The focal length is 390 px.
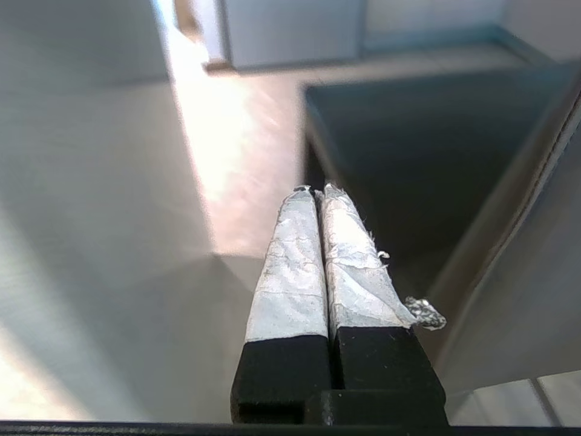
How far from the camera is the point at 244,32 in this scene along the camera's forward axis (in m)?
1.766

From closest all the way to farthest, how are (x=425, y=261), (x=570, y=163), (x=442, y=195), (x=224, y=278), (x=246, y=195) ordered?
(x=570, y=163) → (x=425, y=261) → (x=442, y=195) → (x=224, y=278) → (x=246, y=195)

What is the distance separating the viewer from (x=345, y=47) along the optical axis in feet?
6.194

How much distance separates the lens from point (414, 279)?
316 mm

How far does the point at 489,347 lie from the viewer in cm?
24.0

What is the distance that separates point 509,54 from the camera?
1.994 meters

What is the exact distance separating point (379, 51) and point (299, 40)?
0.470m

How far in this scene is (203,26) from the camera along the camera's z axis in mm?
1798

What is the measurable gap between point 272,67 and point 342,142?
5.163ft

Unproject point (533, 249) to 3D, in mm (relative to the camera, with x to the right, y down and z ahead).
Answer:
(108, 14, 177)

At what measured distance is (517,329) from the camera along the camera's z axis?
0.740 ft

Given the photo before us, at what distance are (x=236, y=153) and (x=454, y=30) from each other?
1.402 meters

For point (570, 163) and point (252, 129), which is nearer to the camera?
point (570, 163)

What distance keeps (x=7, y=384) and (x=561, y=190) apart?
1040mm

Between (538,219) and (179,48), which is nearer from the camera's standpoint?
(538,219)

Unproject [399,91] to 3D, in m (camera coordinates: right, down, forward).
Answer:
(0.146, -0.169, 0.532)

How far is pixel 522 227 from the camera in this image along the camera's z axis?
0.171 metres

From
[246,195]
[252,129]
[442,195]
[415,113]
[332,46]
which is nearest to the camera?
[442,195]

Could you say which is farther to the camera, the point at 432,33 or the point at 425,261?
the point at 432,33

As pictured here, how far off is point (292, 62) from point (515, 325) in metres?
1.854

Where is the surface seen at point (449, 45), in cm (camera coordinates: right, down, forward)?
(83.0, -90.4, 208.1)

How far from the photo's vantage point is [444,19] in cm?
198.9

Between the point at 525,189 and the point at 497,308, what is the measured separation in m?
0.077
